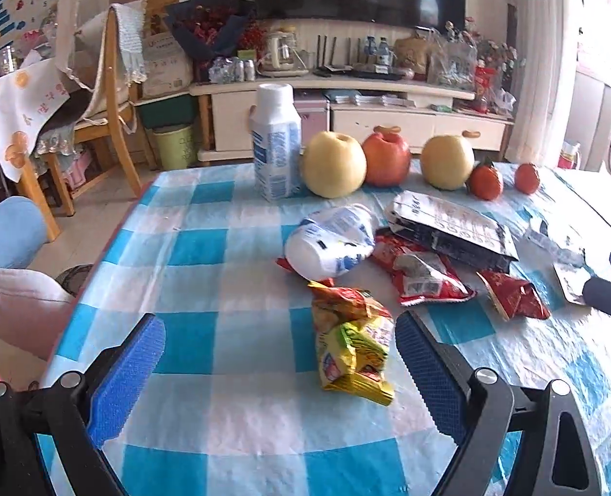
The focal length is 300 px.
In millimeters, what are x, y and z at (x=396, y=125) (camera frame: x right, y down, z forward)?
(462, -604, 1355)

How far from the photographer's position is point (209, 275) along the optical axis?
25.8 cm

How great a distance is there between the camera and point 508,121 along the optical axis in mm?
1372

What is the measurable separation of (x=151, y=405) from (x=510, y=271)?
0.345 metres

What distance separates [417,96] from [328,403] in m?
1.553

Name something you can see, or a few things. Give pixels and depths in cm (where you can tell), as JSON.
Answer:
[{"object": "crushed white bottle", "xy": [329, 243], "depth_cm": 22.0}, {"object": "upright white bottle", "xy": [275, 141], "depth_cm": 31.0}, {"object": "grey cushion", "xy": [18, 301]}, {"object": "yellow snack wrapper", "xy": [353, 349]}, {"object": "black-and-white bag", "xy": [450, 228], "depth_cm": 25.7}, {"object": "red-and-white packet", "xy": [426, 277], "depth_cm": 21.7}]

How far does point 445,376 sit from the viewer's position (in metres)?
0.074

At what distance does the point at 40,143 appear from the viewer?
2.799ft

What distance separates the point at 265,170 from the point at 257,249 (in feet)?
0.336

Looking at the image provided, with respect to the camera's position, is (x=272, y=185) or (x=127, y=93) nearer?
(x=272, y=185)

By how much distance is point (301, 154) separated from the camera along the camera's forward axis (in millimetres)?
345

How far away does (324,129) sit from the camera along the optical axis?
1298 mm

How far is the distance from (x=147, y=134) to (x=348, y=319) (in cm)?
158.3

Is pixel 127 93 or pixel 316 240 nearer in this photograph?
pixel 316 240

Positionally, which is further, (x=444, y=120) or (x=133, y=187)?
(x=444, y=120)

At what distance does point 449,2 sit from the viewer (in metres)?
1.134

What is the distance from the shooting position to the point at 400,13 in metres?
1.201

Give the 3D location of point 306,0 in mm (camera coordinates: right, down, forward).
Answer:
(37, -1246, 1130)
